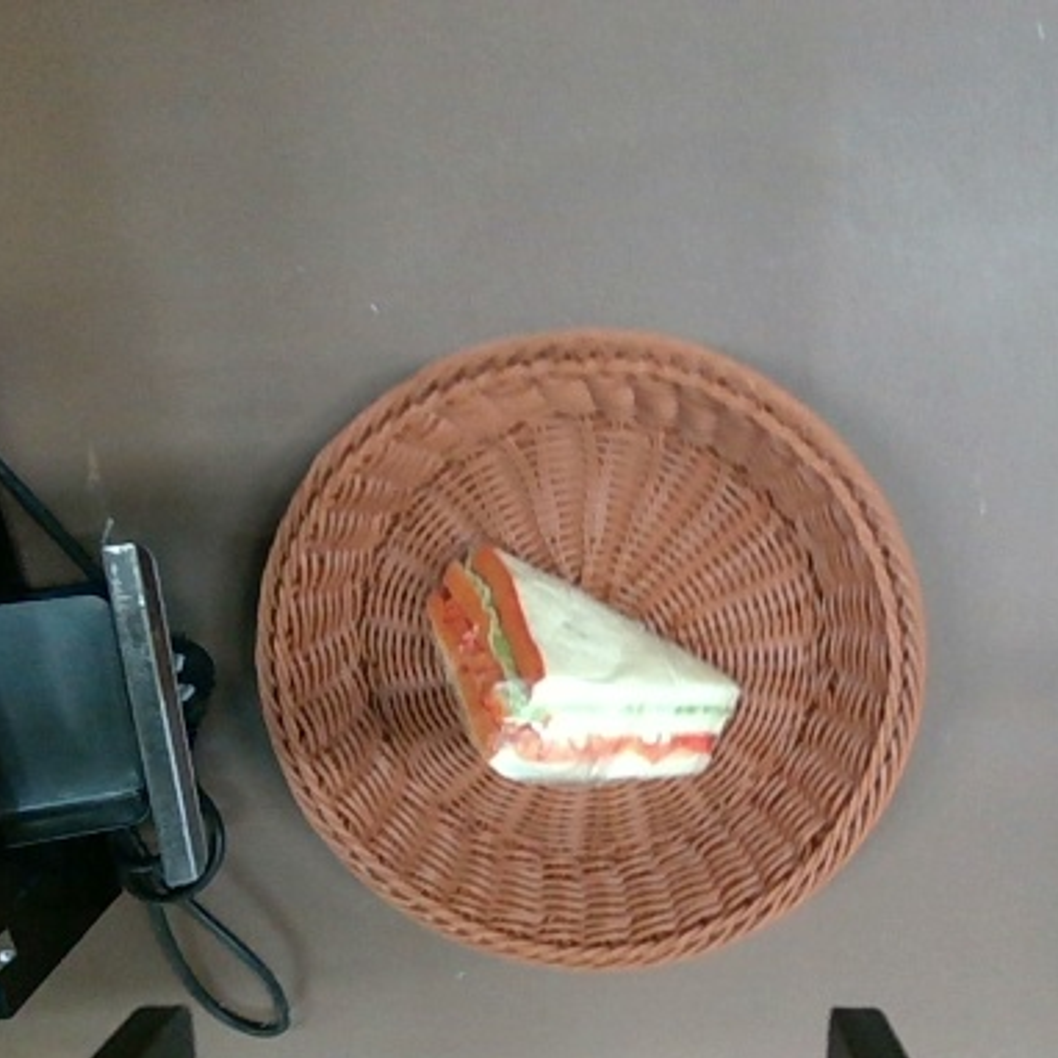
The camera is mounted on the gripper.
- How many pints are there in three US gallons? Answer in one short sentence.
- There are 24 US pints in three US gallons.
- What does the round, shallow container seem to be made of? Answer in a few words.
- Woven wicker or wicker-like plastic
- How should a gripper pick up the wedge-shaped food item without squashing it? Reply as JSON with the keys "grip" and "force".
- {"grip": "close the fingers on opposite sides near its middle", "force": "gentle"}
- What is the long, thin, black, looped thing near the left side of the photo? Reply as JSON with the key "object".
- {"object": "cable"}
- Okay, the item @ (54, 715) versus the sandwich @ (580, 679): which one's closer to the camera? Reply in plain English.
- Between the sandwich @ (580, 679) and the item @ (54, 715), the nearer to the camera turns out to be the sandwich.
